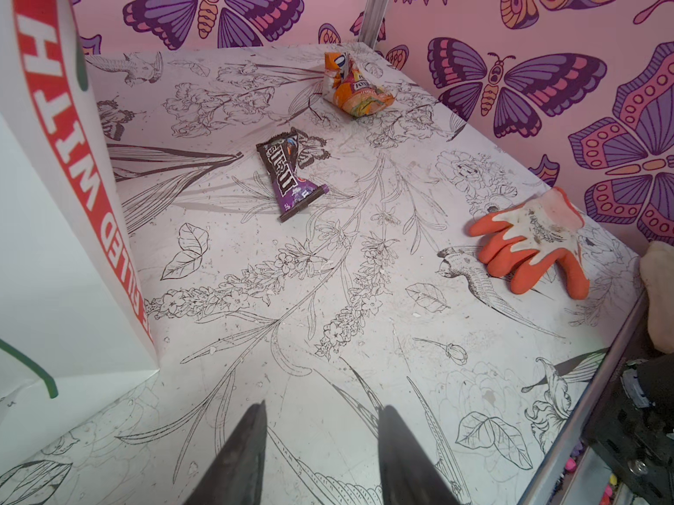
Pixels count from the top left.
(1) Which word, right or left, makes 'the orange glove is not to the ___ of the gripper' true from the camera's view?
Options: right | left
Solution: left
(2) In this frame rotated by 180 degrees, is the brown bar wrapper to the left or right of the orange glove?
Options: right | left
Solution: right
